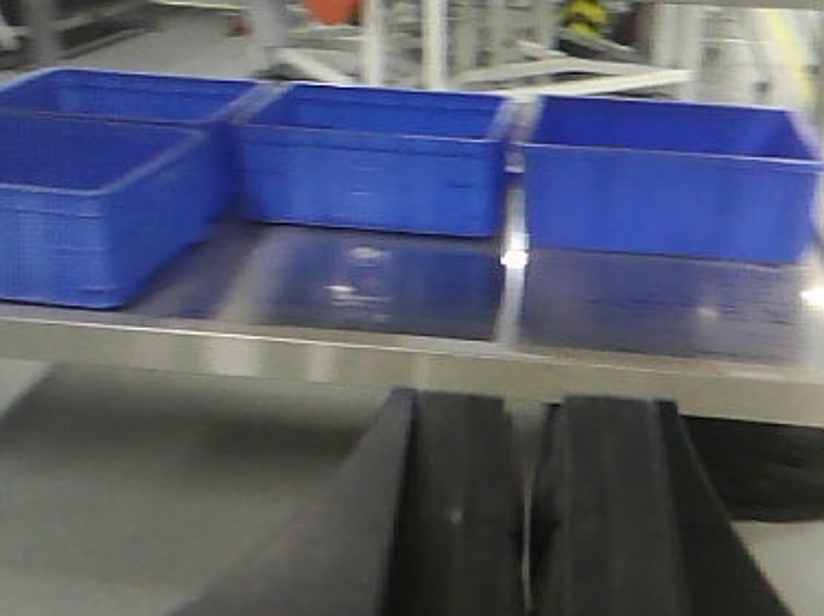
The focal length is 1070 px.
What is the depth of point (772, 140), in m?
1.82
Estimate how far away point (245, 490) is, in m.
1.66
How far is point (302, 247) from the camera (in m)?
1.60
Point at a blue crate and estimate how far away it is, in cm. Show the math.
Pixel: (683, 180)
Opposite edges: (526, 168), (816, 189)
Apparent size = √((816 − 526)² + (189 − 168)²) = 291 px
Physical size ≈ 42.5 cm
Depth = focal length × physical size ÷ apparent size = 1070 × 42.5 ÷ 291 = 156.3 cm
